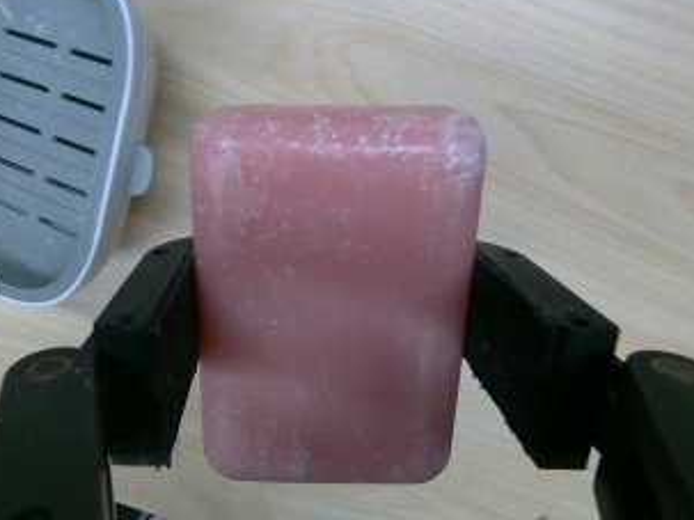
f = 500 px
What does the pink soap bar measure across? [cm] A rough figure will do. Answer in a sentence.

My estimate is 5 centimetres.

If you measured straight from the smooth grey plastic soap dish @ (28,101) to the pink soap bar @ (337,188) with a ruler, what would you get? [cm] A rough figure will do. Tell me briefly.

Best guess: 17 centimetres.

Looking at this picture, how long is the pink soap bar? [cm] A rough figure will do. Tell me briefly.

7 centimetres end to end.

